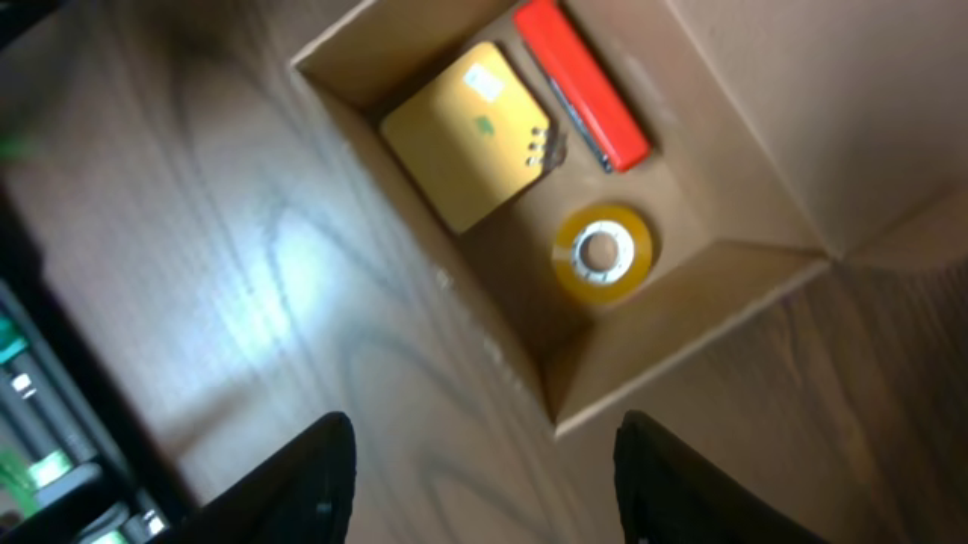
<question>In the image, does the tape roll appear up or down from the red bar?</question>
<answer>down</answer>
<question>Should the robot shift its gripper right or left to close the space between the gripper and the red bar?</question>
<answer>right</answer>
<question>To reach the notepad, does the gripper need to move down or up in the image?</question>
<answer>up</answer>
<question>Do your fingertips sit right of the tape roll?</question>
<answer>no</answer>
